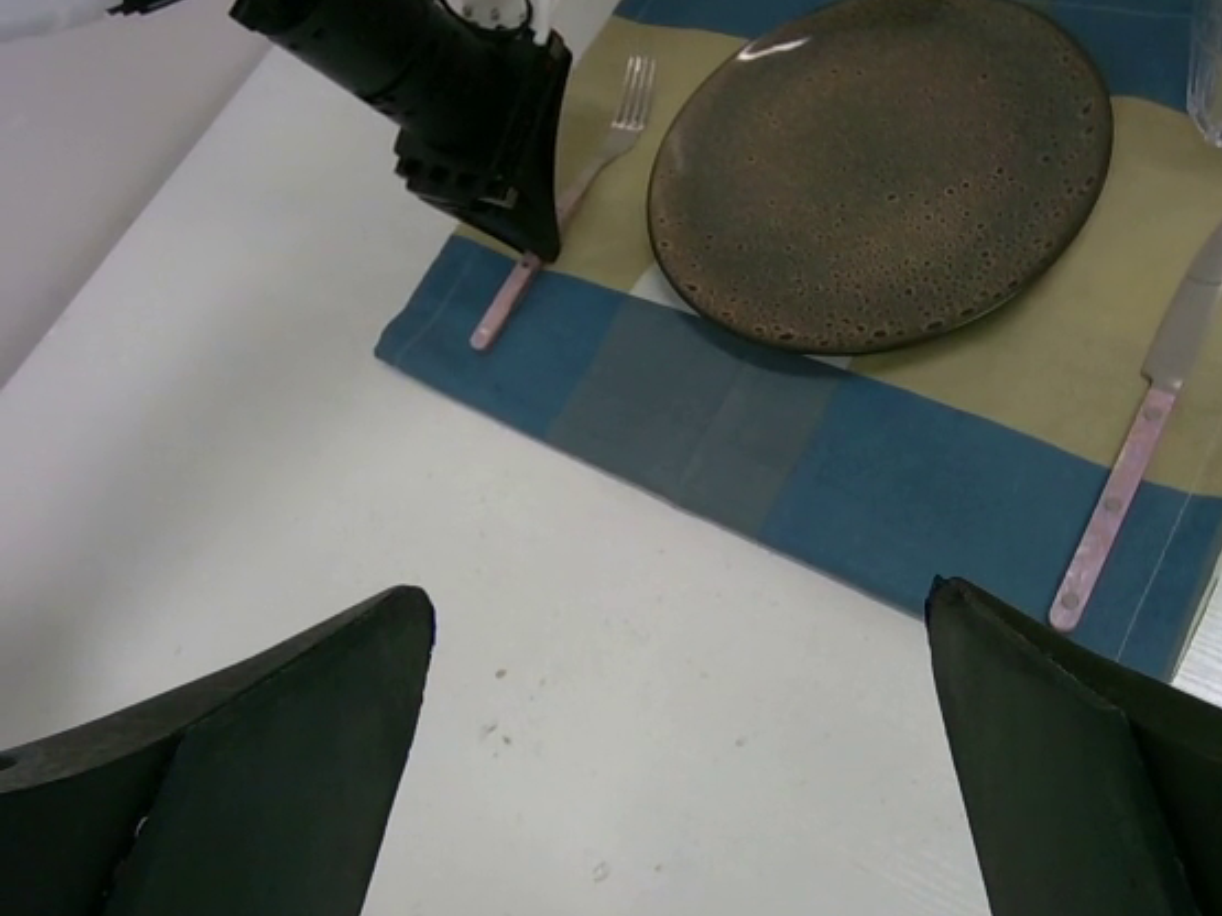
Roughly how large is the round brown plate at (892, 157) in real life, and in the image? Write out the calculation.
Actual size: about 24.0 cm
Edges: (661, 266), (1100, 77)
Size in the image = sqrt((1100 - 661)^2 + (266 - 77)^2) = 478 px
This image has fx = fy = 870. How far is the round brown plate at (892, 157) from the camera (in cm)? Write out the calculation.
Depth = focal length * actual size / size in the image = 870 * 24.0 / 478 = 43.7 cm
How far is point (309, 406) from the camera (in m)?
0.549
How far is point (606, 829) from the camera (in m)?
0.386
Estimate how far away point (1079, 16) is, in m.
0.471
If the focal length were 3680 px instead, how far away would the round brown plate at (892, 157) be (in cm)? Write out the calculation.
Depth = focal length * actual size / size in the image = 3680 * 24.0 / 478 = 184.8 cm
